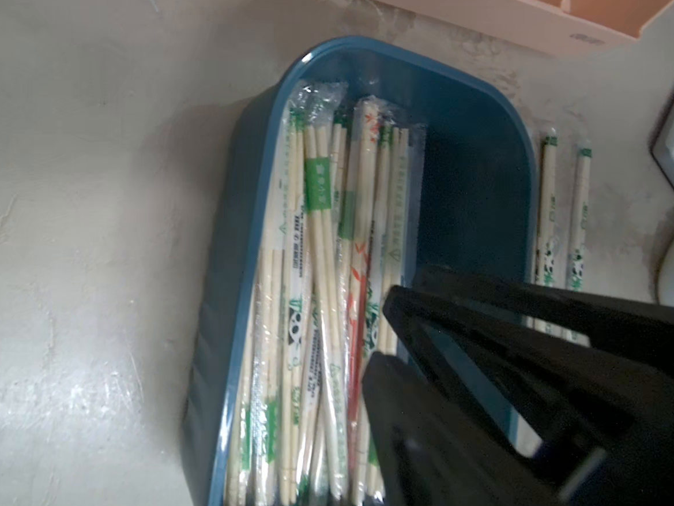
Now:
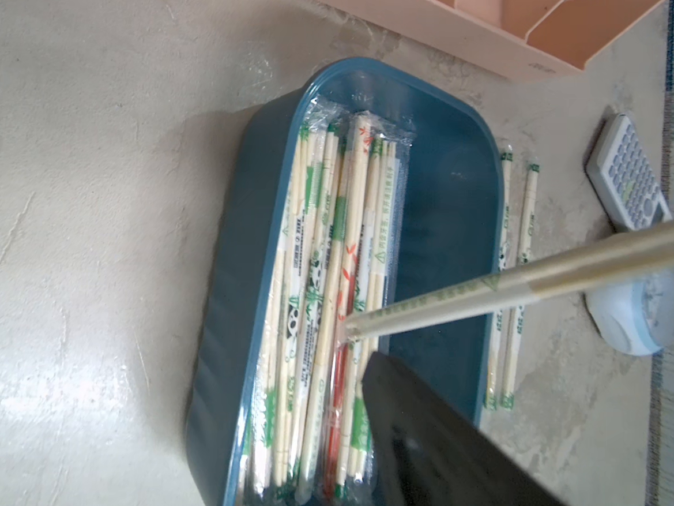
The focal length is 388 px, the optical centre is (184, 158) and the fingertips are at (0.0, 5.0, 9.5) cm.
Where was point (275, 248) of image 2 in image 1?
[259, 245]
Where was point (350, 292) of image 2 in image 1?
[361, 294]
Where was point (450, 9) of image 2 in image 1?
out of view
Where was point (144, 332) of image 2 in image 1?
[135, 337]
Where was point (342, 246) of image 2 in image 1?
[351, 244]
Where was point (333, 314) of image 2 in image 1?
[344, 318]
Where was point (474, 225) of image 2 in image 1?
[503, 219]
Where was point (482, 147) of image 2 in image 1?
[508, 130]
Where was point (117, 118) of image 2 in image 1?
[101, 116]
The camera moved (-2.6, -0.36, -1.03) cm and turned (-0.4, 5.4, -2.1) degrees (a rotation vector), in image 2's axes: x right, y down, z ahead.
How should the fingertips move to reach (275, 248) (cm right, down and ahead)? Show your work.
Match in image 1: (259, 245)
Lens distortion: small
Corrected for the turn = (259, 245) rotated by (0.4, -5.4, 2.1) degrees = (218, 243)
Parallax in x = 218 - 275 = -57 px
Pixels from centre = 218 - 184 = 34 px
Depth = (focal length * move right - pixels from centre * move ahead) / parallax = (388 * (-2.6) - 34 * (-1.03)) / (-57) = (-1008.8 - (-35.02)) / (-57) = -973.78 / (-57) = 17.1 cm
Right of the camera ~ 4.0 cm
Down from the camera ~ 3.7 cm
Offset = (right, down, depth) - fingertips = (4.0, 3.7, 17.1) - (0.0, 5.0, 9.5) = (4.0, -1.3, 7.6) cm
Between the fingers? no
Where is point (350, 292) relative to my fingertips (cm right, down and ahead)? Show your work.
Match in image 1: (361, 294)
Lens distortion: small
Corrected for the turn = (361, 294) rotated by (0.4, -5.4, 2.1) degrees = (313, 292)
Parallax in x = 313 - 350 = -37 px
Pixels from centre = 313 - 184 = 129 px
Depth = (focal length * move right - pixels from centre * move ahead) / parallax = (388 * (-2.6) - 129 * (-1.03)) / (-37) = (-1008.8 - (-132.87)) / (-37) = -875.93 / (-37) = 23.7 cm
Right of the camera ~ 10.2 cm
Down from the camera ~ 7.7 cm
Offset = (right, down, depth) - fingertips = (10.2, 7.7, 23.7) - (0.0, 5.0, 9.5) = (10.2, 2.7, 14.2) cm
Between the fingers? no
